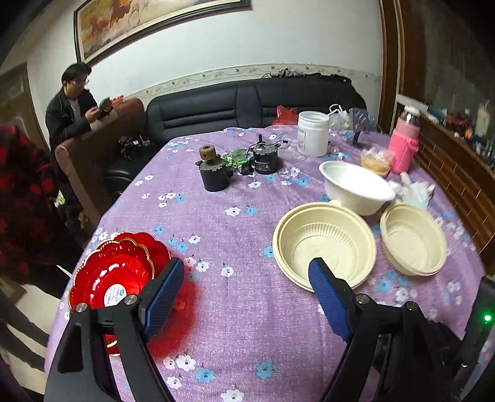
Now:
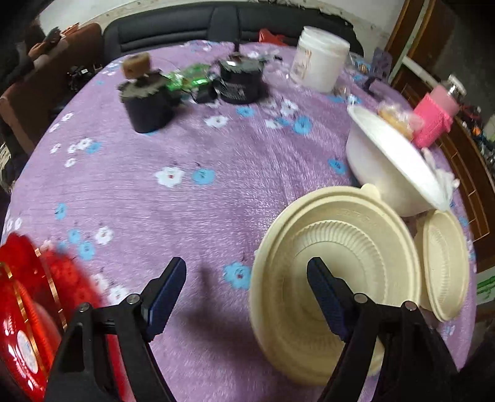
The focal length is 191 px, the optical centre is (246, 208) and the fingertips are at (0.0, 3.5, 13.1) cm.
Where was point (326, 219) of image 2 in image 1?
[310, 222]
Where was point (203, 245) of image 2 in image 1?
[252, 240]
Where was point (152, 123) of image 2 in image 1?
[218, 186]
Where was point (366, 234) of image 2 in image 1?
[338, 227]
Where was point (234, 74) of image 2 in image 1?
[261, 156]
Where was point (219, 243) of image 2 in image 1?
[260, 239]
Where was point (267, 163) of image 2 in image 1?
[283, 202]
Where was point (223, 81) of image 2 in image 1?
[256, 161]
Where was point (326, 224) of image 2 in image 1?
[311, 226]
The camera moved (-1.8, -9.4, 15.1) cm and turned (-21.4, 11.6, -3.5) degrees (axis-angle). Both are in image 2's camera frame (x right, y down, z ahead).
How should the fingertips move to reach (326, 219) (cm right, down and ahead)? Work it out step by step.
In image 1: (310, 222)
Lens distortion: small
With the camera's turn undone = (310, 222) rotated by (21.4, -11.6, 3.5) degrees = (272, 152)
Shift in y = 152 − 219 = -67 px
Pixels from centre = 152 − 208 = -56 px
Depth = (focal length × move down − pixels from centre × move ahead) ÷ shift = (191 × (-9.4) − (-56) × 15.1) ÷ (-67) = (-1795.4 − (-845.6)) ÷ (-67) = -949.8 ÷ (-67) = 14.2 cm
Right of the camera ≈ 6.3 cm
Down from the camera ≈ 0.9 cm
From the fingertips = (right, down, depth) − fingertips = (6.3, 0.9, 14.2) − (0.0, 3.5, 13.1) = (6.3, -2.6, 1.1) cm
Between the fingers? no
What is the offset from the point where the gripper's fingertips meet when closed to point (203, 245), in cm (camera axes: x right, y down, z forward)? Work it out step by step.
In image 1: (252, 240)
Lens distortion: small
With the camera's turn undone = (252, 240) rotated by (21.4, -11.6, 3.5) degrees = (213, 167)
Shift in y = 167 − 245 = -78 px
Pixels from centre = 167 − 208 = -41 px
Depth = (focal length × move down − pixels from centre × move ahead) ÷ shift = (191 × (-9.4) − (-41) × 15.1) ÷ (-78) = (-1795.4 − (-619.1)) ÷ (-78) = -1176.3 ÷ (-78) = 15.1 cm
Right of the camera ≈ -3.5 cm
Down from the camera ≈ 3.1 cm
From the fingertips = (right, down, depth) − fingertips = (-3.5, 3.1, 15.1) − (0.0, 3.5, 13.1) = (-3.5, -0.4, 2.0) cm
Between the fingers? no
